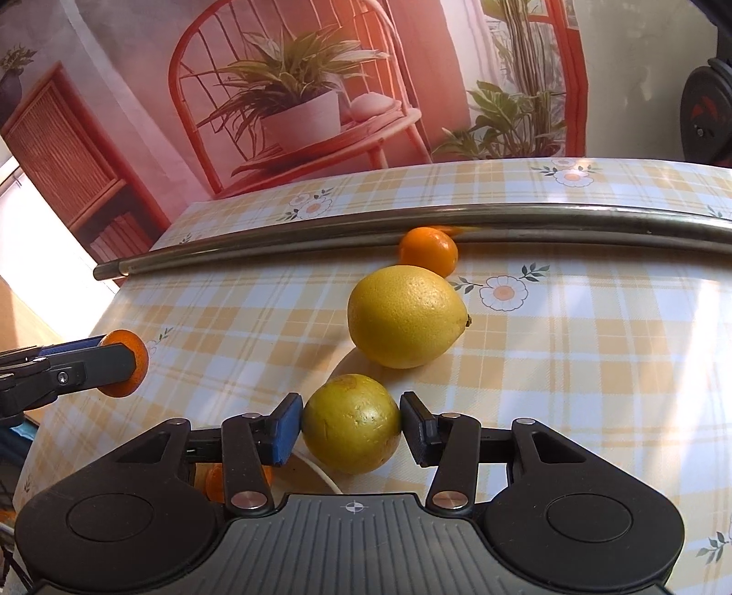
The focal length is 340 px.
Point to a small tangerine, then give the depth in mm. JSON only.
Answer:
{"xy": [429, 251], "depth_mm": 211}

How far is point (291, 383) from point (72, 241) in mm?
657

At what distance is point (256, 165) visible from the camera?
572mm

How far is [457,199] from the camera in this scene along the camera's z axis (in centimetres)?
28.0

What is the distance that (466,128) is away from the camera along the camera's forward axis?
618mm

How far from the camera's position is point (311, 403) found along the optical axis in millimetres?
128

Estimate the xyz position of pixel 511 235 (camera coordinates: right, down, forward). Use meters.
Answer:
(0.110, -0.058, 0.211)

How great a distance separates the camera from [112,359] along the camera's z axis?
0.441ft

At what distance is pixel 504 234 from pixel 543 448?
17.4 cm

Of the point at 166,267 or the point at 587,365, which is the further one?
the point at 166,267

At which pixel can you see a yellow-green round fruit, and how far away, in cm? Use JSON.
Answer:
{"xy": [351, 423], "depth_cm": 11.9}

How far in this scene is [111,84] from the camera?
1.192 ft

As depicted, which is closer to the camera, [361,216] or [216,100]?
[361,216]

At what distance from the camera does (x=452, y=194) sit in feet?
0.947

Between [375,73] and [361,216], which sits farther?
[375,73]

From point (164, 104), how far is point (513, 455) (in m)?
0.650

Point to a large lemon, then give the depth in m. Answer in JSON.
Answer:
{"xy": [405, 316], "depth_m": 0.160}

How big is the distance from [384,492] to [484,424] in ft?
0.197

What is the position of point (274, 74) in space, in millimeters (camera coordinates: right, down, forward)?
(-128, -413, 455)

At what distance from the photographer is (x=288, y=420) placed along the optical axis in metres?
0.113
